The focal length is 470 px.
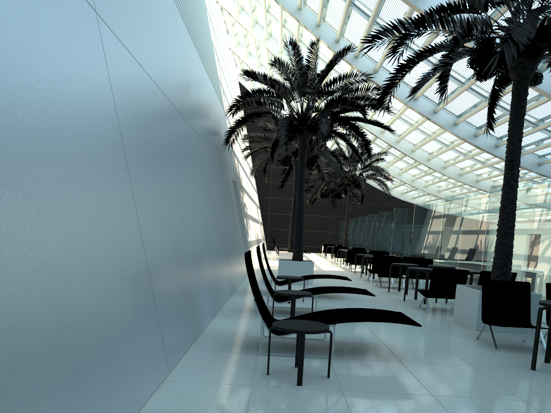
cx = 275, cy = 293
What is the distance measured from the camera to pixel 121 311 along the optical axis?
350cm

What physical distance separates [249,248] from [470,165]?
13222 mm

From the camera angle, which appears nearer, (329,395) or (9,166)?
(9,166)

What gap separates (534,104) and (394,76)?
8.55 metres

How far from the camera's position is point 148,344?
4.01 m

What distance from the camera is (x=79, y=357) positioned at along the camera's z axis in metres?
2.72

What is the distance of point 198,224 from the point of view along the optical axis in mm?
7468

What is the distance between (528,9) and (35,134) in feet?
23.0

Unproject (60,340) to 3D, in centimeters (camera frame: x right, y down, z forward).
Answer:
(-116, 25, 253)

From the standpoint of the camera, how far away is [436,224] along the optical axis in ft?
49.1

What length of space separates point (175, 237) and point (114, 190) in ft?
6.30

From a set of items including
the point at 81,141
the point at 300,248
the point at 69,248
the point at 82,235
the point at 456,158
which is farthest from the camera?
the point at 456,158

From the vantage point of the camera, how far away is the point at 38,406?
222 centimetres

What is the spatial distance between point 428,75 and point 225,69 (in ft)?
49.9

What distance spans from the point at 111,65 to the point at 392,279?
12.1 m

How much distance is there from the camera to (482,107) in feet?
53.4

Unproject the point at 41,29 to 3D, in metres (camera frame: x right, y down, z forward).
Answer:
(-1.46, -1.66, 2.94)

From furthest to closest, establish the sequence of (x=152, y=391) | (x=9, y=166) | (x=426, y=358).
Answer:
(x=426, y=358)
(x=152, y=391)
(x=9, y=166)

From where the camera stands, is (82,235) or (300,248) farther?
(300,248)

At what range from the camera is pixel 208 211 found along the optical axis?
29.0ft

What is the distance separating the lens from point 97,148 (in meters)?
3.56

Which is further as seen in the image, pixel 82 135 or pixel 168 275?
pixel 168 275

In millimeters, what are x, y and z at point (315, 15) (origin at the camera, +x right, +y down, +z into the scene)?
(1548, -10901, 18357)
